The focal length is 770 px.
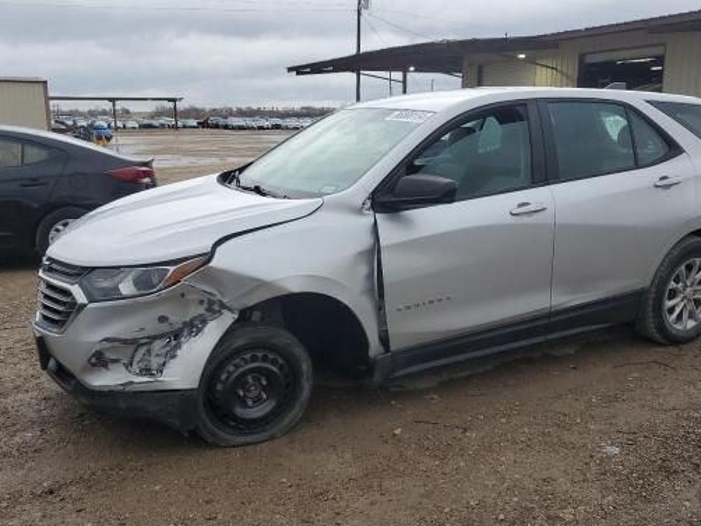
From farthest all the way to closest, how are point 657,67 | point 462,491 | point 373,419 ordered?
1. point 657,67
2. point 373,419
3. point 462,491

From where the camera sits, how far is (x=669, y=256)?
498 centimetres

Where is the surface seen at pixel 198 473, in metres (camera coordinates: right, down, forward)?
(-0.71, 0.99, 3.58)

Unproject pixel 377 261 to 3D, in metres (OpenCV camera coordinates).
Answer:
(0.14, -0.01, 3.89)

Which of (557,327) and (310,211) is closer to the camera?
(310,211)

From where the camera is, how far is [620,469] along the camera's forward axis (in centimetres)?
355

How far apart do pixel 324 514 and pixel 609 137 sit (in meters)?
3.05

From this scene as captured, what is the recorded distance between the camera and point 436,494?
11.0 ft

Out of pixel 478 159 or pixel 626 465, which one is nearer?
pixel 626 465

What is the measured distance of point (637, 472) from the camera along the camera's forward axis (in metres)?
3.52

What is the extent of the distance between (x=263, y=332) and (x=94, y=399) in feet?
2.74

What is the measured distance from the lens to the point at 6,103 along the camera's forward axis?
1763 cm

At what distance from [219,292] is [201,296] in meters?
0.09

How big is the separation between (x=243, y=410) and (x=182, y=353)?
0.48 metres

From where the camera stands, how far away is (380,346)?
13.1 ft

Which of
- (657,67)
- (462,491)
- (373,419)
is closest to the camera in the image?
(462,491)

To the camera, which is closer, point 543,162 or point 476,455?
point 476,455

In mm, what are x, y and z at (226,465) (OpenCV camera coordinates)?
(-588, 964, 3639)

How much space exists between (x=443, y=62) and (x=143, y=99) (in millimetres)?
36711

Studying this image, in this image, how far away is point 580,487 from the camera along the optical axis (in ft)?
11.1

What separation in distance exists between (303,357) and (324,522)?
3.10ft

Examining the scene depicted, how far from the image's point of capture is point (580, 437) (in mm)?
3899

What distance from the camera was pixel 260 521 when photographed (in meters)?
3.18
